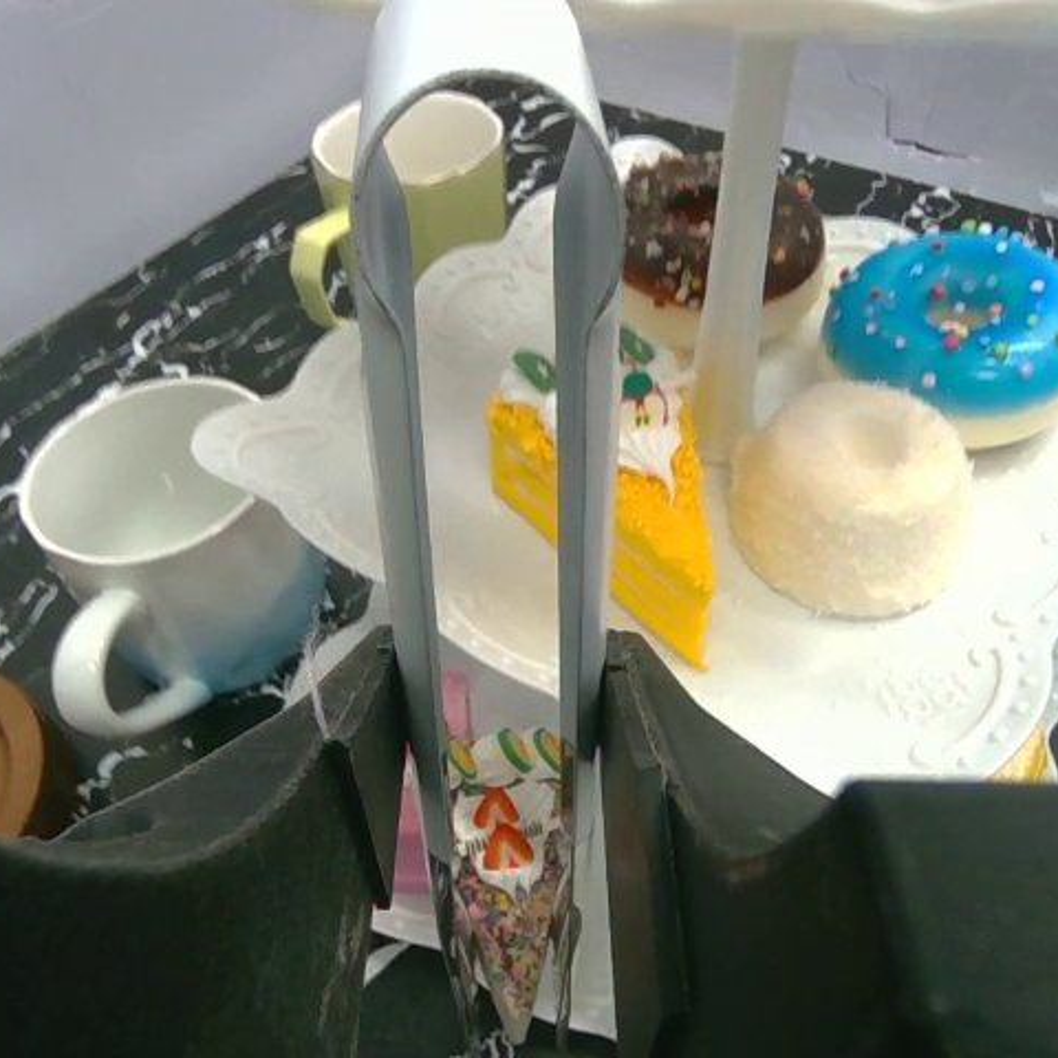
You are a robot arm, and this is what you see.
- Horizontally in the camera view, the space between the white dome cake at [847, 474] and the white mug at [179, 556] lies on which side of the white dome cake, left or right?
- left
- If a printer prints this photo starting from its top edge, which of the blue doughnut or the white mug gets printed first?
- the blue doughnut
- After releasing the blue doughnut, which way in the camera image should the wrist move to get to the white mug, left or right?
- left
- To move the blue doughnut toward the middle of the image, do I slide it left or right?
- left
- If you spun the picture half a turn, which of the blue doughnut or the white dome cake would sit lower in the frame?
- the blue doughnut
